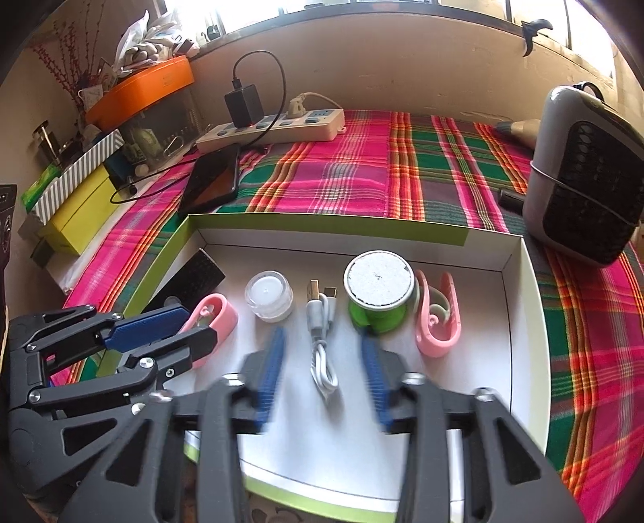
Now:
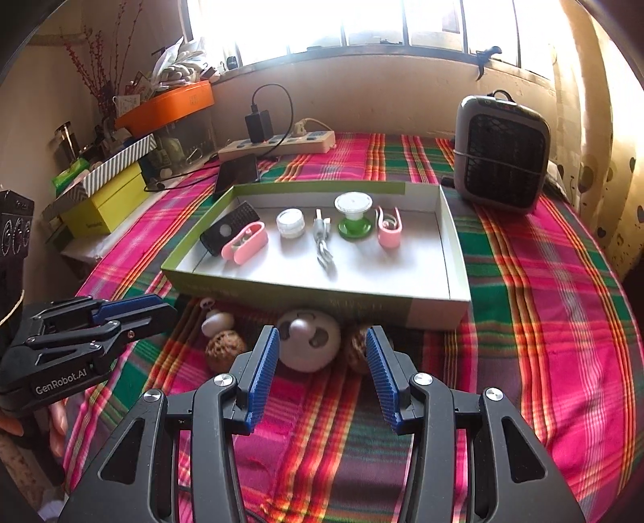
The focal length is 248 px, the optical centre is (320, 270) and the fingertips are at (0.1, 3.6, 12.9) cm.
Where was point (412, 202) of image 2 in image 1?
[472, 258]
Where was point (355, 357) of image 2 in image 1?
out of view
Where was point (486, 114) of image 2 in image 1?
[590, 124]
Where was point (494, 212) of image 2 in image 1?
[569, 265]
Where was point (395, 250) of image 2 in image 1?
[441, 361]
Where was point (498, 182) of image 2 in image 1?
[584, 225]
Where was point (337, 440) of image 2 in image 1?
out of view
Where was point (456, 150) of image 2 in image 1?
[537, 166]
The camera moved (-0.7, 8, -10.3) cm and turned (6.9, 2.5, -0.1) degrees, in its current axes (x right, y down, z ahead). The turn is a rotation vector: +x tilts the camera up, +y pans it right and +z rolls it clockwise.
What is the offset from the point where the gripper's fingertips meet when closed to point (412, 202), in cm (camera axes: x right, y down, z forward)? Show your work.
Same point in image 1: (472, 258)
Lens distortion: large, but it has little effect on this depth
Without the rotation = (472, 258) rotated by (-6.9, -2.5, 0.1) degrees = (458, 288)
Disparity in y = 288 - 202 = 86 px
Pixels from centre = 288 - 270 = 18 px
Depth = (focal length * move down - pixels from centre * move ahead) / disparity = (248 * 8 - 18 * (-10.3)) / 86 = (1984 - (-185.4)) / 86 = 2169.4 / 86 = 25.2 cm
Right of the camera: about 10.1 cm
Down from the camera: about -7.4 cm
From the fingertips = (right, down, depth) - fingertips = (10.1, -7.4, 25.2) - (0.1, 3.6, 12.9) = (10.0, -11.0, 12.3) cm
Between the fingers? no
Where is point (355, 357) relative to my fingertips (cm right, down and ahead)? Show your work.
Same point in image 1: out of view, so can't triangulate
Estimated depth: about 13.1 cm
Right of the camera: about 1.9 cm
Down from the camera: about 4.9 cm
From the fingertips = (right, down, depth) - fingertips = (1.9, 4.9, 13.1) - (0.1, 3.6, 12.9) = (1.8, 1.3, 0.2) cm
Between the fingers? maybe
